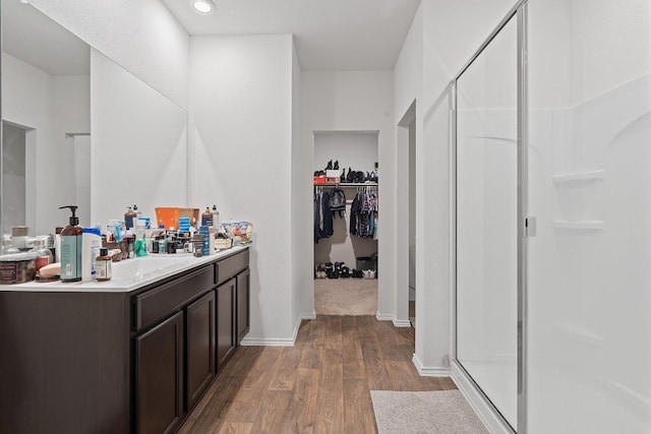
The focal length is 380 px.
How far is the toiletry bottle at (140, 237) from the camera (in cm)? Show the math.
Endpoints: (138, 218), (138, 257)
True size ~ 24.5 cm
Apparent size = 257 - 218 = 39 px
Distance = focal length * true size / apparent size = 380 * 24.5 / 39 = 238.7 cm
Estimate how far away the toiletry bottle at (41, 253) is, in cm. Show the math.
Endpoints: (37, 236), (44, 266)
True size ~ 12.9 cm
Apparent size = sqrt((44 - 37)**2 + (266 - 236)**2) = 31 px
Distance = focal length * true size / apparent size = 380 * 12.9 / 31 = 158.1 cm
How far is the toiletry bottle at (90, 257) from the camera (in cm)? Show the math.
Endpoints: (91, 227), (90, 281)
True size ~ 21.9 cm
Apparent size = sqrt((91 - 90)**2 + (281 - 227)**2) = 54 px
Distance = focal length * true size / apparent size = 380 * 21.9 / 54 = 154.1 cm
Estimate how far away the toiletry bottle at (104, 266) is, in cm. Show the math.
Endpoints: (103, 248), (102, 281)
True size ~ 13.3 cm
Apparent size = sqrt((103 - 102)**2 + (281 - 248)**2) = 33 px
Distance = focal length * true size / apparent size = 380 * 13.3 / 33 = 153.2 cm
